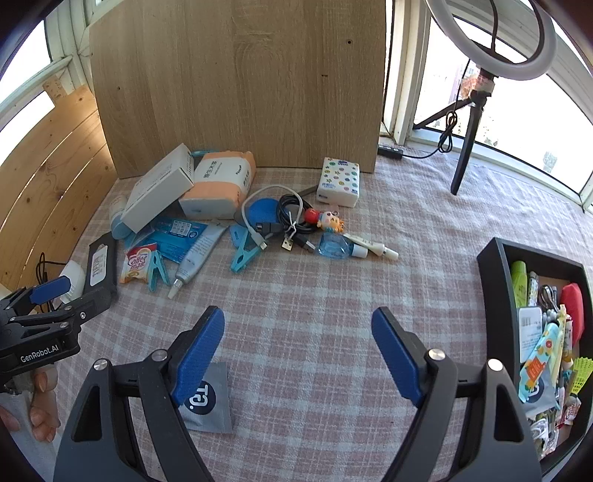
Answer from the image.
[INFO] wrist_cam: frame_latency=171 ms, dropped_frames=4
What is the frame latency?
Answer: The frame latency is 171 ms.
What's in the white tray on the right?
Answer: The tray on the right is black, not white, and it holds an assortment of small items.
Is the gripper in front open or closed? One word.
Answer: Open
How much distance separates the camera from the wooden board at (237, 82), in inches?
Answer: 9.3
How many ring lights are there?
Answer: Just one
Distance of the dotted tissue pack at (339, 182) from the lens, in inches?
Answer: 10.5
